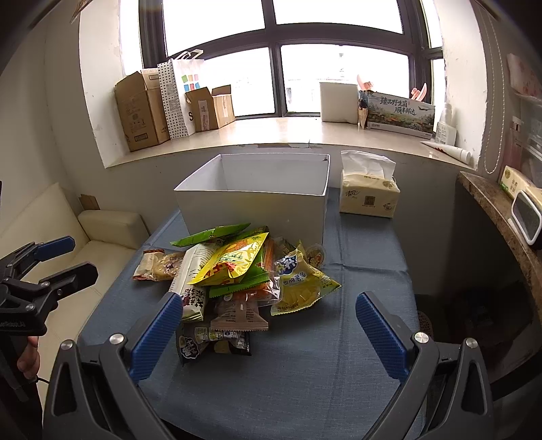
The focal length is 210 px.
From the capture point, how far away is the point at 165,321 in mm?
87

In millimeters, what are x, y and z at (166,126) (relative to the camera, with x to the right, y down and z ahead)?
(-479, -514, 809)

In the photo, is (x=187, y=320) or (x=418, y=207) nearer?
(x=187, y=320)

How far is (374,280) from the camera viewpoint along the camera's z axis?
0.31m

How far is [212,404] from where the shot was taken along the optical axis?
18.8cm

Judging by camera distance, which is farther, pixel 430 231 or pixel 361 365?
pixel 430 231

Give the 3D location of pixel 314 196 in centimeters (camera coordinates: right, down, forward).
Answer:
(7.1, -5.7, 30.3)

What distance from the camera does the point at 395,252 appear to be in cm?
35.0

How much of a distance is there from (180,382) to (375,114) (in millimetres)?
946

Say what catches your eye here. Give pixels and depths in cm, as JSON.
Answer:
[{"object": "tissue pack", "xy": [369, 196], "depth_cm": 41.6}, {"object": "white open box", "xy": [254, 206], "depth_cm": 34.7}, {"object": "blue-clothed table", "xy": [322, 355], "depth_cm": 23.1}]

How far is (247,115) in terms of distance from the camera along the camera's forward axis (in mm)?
1003

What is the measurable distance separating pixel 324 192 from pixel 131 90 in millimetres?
984

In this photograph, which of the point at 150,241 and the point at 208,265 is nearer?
the point at 208,265

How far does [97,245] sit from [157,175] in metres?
0.69

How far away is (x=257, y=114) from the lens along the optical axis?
0.99m

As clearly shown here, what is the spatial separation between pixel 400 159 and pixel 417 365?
0.57 meters

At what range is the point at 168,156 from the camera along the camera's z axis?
2.062 ft

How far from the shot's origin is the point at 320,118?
2.735ft
